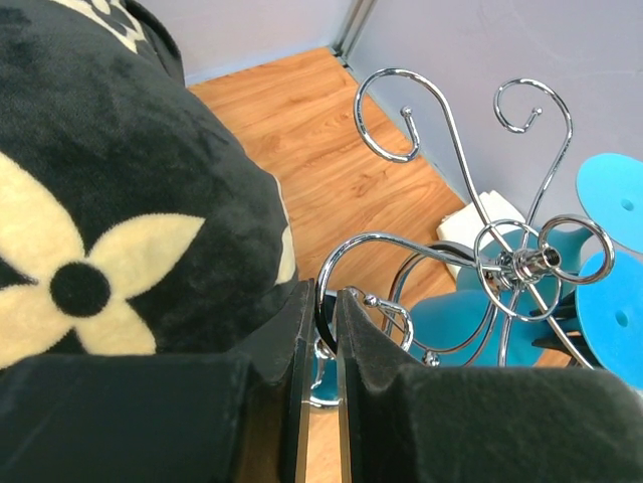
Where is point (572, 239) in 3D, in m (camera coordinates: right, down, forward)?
(0.154, -0.003, 0.245)

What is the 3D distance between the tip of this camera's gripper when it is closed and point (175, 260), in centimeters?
16.1

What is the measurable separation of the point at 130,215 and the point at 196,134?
0.080 metres

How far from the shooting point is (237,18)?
1.867ft

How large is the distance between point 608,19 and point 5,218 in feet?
2.193

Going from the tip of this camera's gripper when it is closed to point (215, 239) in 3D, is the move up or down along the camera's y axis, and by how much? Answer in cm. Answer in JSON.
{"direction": "up", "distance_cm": 2.2}

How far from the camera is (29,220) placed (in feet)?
0.703

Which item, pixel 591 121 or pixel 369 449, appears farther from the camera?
pixel 591 121

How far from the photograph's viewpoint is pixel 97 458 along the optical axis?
0.029 metres

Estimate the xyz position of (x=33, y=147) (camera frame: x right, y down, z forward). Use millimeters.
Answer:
(-168, -56, 221)

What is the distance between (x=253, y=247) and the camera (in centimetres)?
31.6

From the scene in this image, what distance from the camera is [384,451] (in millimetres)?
54

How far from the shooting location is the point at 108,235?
240mm

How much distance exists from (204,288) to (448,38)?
598 millimetres

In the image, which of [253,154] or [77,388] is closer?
[77,388]

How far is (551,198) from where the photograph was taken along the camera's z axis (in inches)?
25.98

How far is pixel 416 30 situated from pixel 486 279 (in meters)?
0.624

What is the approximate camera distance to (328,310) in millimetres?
142

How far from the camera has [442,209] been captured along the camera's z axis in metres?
0.677

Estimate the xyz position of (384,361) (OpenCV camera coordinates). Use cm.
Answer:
(1.1, 2.3, 7.9)

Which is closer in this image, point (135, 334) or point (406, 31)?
point (135, 334)

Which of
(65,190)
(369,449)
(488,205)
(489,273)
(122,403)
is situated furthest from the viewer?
(488,205)

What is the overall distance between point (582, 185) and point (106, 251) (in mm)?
303

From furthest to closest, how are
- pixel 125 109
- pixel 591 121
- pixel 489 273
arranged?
1. pixel 591 121
2. pixel 125 109
3. pixel 489 273

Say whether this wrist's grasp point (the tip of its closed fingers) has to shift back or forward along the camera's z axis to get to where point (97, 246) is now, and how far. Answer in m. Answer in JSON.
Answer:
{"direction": "forward", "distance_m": 0.088}

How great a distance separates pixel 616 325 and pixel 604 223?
0.063 meters

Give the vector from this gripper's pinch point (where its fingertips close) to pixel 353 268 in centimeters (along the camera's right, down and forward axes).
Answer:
(3.7, 1.4, 41.0)
